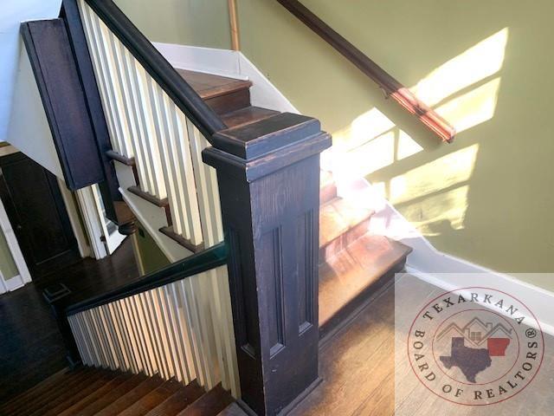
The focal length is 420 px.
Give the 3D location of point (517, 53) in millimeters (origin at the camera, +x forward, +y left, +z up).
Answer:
(1548, -885, 570)

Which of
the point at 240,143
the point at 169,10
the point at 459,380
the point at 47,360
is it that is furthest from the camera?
the point at 47,360

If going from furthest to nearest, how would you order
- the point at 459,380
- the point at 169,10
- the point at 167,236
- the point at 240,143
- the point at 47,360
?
the point at 47,360
the point at 169,10
the point at 167,236
the point at 459,380
the point at 240,143

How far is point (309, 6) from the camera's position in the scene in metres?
2.12

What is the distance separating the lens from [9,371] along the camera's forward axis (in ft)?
14.0

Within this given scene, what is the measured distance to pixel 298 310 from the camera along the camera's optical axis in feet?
4.26

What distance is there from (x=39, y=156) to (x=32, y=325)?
347 centimetres

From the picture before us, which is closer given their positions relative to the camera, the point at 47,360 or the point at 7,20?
the point at 7,20

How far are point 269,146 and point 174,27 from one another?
230cm

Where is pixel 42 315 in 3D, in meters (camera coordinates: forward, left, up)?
(5.01, 2.79, -1.28)

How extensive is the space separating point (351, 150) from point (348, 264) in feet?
2.01

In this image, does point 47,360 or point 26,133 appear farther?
point 47,360

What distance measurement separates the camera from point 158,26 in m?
3.05

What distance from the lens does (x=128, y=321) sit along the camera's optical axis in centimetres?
220

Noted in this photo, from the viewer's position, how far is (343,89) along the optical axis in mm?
2139

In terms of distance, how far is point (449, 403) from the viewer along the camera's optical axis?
4.83 feet

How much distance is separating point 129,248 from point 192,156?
17.7 ft

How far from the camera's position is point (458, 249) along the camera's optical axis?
6.51ft

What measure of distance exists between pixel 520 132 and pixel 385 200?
72 centimetres

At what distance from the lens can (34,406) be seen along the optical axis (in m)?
3.13

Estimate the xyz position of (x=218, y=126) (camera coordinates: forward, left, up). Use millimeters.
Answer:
(1276, 178, 249)

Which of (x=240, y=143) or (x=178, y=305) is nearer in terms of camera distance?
(x=240, y=143)

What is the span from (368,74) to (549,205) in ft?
3.02
